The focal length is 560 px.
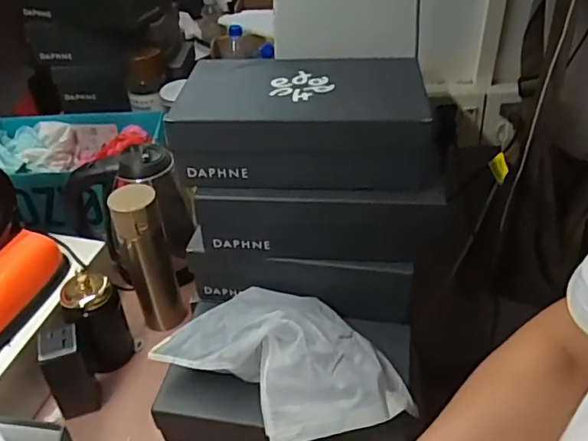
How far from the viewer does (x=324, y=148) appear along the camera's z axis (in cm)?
62.5

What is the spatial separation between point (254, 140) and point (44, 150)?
646 millimetres

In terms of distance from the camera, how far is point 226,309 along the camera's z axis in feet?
2.189

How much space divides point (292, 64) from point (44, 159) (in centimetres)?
59.5

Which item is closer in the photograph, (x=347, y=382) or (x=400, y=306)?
(x=347, y=382)

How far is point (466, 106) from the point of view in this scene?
0.790 m

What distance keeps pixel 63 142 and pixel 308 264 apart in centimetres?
67.1

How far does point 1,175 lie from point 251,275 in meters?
0.345

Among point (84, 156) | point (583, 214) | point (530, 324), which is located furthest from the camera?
point (84, 156)

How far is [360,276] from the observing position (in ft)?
2.360

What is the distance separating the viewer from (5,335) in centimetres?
71.0

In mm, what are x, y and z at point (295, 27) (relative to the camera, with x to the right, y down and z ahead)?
(2, -281, 814)

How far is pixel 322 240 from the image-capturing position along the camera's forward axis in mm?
679

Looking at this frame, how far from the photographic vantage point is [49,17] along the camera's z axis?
44.50 inches

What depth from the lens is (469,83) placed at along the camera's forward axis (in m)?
0.799

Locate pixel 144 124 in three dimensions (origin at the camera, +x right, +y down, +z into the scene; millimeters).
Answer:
(-300, -193, 1120)

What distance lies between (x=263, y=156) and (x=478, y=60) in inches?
14.04

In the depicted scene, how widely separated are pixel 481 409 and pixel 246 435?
12.28 inches

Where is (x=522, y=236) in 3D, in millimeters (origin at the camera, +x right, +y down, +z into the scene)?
(352, 24, 860)

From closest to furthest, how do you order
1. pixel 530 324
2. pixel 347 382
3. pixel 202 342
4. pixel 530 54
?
pixel 530 324, pixel 347 382, pixel 202 342, pixel 530 54

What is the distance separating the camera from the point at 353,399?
0.579 meters

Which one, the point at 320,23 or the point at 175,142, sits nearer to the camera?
the point at 175,142

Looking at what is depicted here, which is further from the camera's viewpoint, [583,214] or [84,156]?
[84,156]
